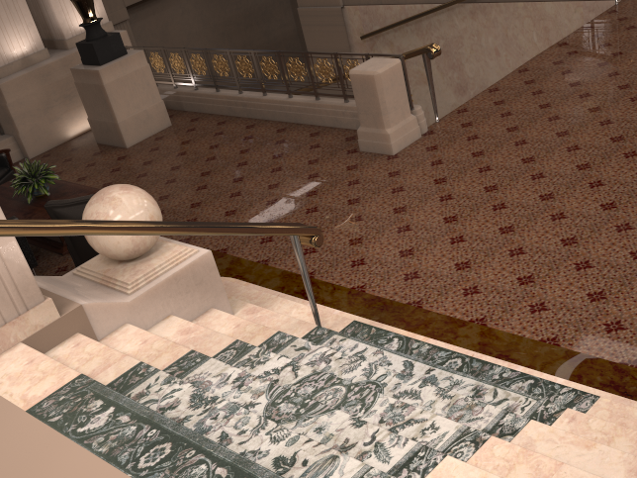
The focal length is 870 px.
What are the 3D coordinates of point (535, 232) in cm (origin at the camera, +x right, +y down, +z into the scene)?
(163, -5, 653)

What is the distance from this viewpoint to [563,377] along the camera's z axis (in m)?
4.95

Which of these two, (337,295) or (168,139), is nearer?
(337,295)

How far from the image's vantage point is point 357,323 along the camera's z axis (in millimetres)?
5721

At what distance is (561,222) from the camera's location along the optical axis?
21.6 feet

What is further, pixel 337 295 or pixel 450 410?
pixel 337 295

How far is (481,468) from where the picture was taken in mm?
3638

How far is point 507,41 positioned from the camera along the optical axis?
1271 cm

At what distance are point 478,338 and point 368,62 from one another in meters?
3.86

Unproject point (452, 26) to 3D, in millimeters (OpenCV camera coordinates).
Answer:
(1994, -3130, 13280)

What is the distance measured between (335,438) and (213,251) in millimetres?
3939

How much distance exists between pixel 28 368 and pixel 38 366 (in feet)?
0.19

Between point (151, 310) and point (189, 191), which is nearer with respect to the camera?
point (151, 310)

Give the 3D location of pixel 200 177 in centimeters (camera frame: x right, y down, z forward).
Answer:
(-123, -63, 926)

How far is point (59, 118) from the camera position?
11.5m

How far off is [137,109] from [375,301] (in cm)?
562

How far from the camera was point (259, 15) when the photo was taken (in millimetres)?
22821

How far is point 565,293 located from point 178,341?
2.53 metres

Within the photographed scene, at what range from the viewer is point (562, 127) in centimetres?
815

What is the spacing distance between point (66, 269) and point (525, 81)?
16.8 ft

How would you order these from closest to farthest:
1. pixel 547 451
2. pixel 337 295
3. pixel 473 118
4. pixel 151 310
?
1. pixel 547 451
2. pixel 151 310
3. pixel 337 295
4. pixel 473 118

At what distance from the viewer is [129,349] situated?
5.01 metres

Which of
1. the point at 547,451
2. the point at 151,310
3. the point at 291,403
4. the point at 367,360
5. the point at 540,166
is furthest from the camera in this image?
the point at 540,166
